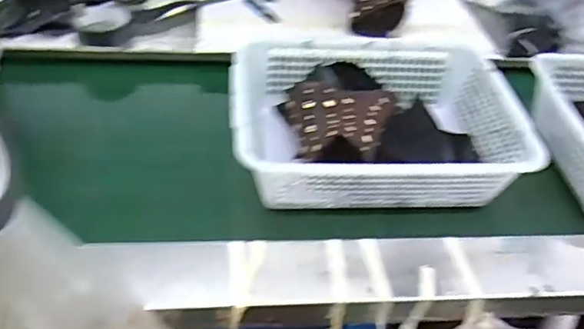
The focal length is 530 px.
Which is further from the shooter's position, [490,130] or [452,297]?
[490,130]

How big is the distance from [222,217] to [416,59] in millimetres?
398

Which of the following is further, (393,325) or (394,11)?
(394,11)

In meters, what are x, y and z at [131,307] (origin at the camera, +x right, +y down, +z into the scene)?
(-0.159, 0.141, 0.526)

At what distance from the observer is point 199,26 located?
97.2 centimetres

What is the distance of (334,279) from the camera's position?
1.950 feet

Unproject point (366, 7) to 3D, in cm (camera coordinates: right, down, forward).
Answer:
(13.5, -28.6, 96.9)

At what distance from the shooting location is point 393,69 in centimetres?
85.7

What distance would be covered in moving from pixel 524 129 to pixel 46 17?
0.808 m

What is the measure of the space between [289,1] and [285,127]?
34.8 cm

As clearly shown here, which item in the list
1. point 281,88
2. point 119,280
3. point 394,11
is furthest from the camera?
point 394,11

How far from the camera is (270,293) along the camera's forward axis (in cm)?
57.4

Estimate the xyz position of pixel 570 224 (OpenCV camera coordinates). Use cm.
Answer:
(42.5, 9.1, 81.2)

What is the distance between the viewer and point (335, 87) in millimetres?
791

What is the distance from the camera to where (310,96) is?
2.496 feet

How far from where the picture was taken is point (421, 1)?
112.2cm

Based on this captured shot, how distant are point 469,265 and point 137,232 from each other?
476 millimetres

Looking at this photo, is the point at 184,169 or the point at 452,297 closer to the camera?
the point at 452,297

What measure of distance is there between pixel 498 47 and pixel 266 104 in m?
0.500

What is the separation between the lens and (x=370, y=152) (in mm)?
709

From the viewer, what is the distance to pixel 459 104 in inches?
33.43

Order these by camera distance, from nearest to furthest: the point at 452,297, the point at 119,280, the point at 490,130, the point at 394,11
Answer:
the point at 119,280 < the point at 452,297 < the point at 490,130 < the point at 394,11

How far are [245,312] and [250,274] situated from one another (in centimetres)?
4.0
